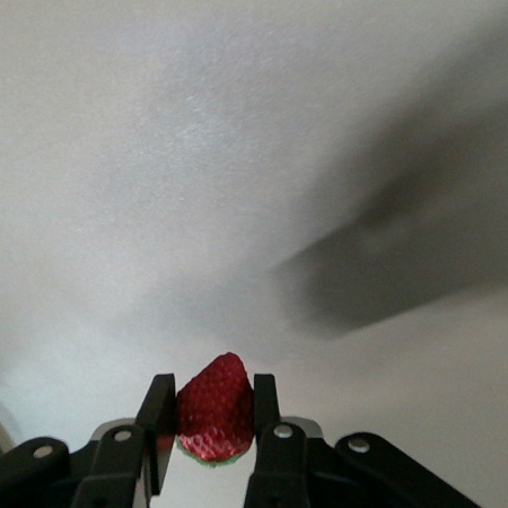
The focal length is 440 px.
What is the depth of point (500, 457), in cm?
18.8
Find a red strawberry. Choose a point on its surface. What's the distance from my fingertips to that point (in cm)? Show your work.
Where the fingertips would meet: at (214, 397), depth ≈ 16.4 cm
Red strawberry: at (216, 400), depth ≈ 14.3 cm
Ahead = object depth - fingertip depth = 14.3 - 16.4 = -2.1 cm
Right of the fingertips ≈ 0.2 cm
Down from the fingertips ≈ -0.7 cm
Straight-line distance = √(ahead² + right² + down²) = √((-2.1)² + 0.2² + (-0.7)²) = 2.2 cm
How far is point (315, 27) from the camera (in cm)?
12.7
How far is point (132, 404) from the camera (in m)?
0.30
